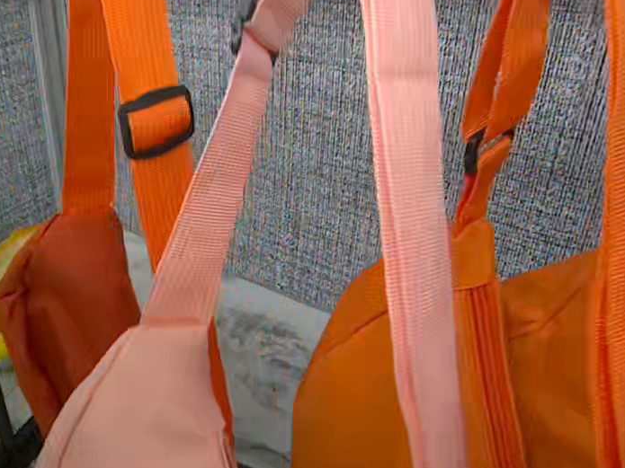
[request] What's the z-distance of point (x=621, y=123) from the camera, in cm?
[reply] 21.5
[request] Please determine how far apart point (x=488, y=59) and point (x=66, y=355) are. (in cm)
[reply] 28.2
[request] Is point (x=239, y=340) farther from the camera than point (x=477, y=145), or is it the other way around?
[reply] point (x=239, y=340)
